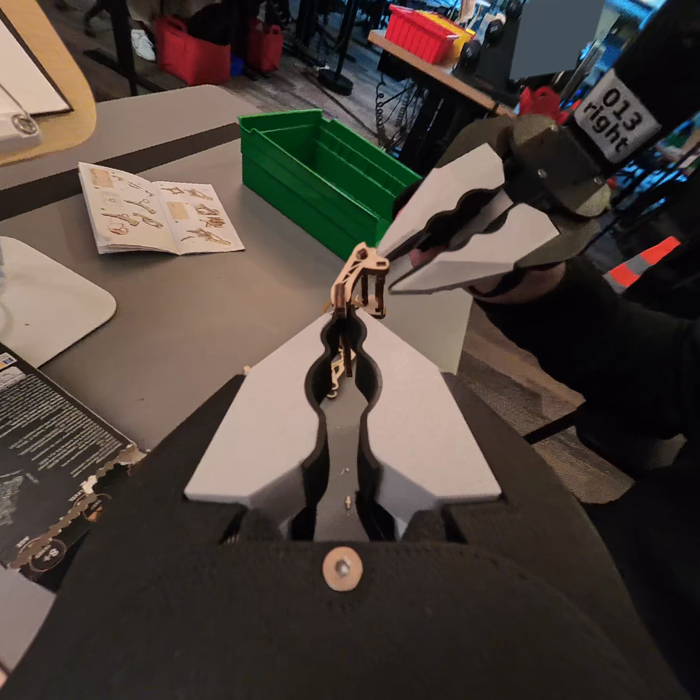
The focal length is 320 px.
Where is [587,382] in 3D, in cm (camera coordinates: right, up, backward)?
(26.1, -3.5, -36.0)

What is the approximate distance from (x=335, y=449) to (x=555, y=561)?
0.301m

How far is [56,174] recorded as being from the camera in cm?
42.8

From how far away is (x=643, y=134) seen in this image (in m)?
0.167

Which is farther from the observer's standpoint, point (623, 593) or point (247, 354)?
point (247, 354)

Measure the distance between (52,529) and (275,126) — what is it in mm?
618

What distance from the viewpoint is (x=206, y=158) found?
572 millimetres

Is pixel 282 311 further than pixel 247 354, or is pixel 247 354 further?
pixel 282 311

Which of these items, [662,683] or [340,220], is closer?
[662,683]

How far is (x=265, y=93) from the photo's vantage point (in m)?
2.607

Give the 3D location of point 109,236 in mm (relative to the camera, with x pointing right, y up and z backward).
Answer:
(-282, 133, -370)

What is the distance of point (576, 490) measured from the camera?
1324mm

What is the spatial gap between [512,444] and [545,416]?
5.566 ft

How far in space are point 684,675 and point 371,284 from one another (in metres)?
0.465

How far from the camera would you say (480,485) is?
6.6cm

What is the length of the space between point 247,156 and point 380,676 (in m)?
0.623

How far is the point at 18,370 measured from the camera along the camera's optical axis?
25.8cm

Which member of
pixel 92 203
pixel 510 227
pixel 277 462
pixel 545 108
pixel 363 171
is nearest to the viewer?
pixel 277 462

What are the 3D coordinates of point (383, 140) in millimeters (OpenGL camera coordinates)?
(264, 1647, -2508)

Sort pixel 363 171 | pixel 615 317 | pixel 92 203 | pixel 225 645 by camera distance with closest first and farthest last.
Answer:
pixel 225 645, pixel 615 317, pixel 92 203, pixel 363 171

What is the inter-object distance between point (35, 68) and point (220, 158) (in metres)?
0.395

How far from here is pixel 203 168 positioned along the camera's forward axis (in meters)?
0.551

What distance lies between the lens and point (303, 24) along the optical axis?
3.288 meters
